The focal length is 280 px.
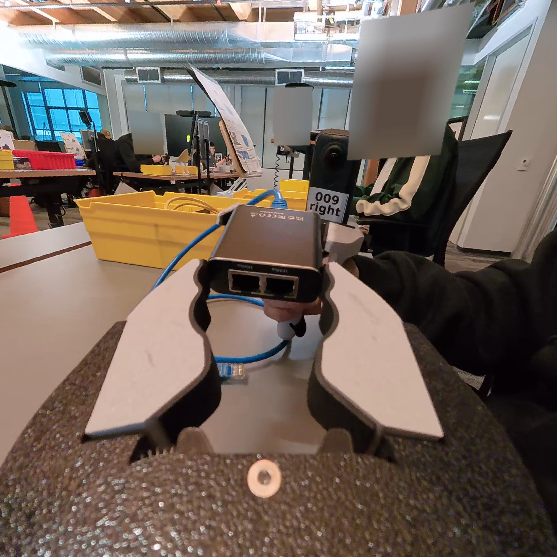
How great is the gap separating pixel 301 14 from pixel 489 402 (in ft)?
19.224

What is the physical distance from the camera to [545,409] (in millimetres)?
244

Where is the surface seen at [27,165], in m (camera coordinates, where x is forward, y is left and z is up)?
(1.755, 1.635, 0.718)

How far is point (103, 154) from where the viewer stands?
11.075 feet

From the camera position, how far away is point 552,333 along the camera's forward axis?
0.947ft

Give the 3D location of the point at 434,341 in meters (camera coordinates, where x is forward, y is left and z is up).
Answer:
(0.320, -0.175, -0.073)

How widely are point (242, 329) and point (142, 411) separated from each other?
25.5 cm

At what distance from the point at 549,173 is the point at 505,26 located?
6.500 feet

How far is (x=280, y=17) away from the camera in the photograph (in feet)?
15.634

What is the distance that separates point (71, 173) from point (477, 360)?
92.27 inches

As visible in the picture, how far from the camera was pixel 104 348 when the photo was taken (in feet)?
0.252

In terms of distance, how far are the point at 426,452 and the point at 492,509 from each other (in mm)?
12

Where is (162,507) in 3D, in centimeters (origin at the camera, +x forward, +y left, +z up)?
(4.3, 1.9, -3.8)

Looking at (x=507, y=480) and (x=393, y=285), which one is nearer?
(x=507, y=480)

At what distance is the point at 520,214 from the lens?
342.3 cm

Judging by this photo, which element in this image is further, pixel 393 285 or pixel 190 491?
pixel 393 285

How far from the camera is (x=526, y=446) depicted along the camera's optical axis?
21.5 centimetres

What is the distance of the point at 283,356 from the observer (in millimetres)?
275

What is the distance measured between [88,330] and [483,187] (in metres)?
4.224

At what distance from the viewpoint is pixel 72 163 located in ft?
6.437
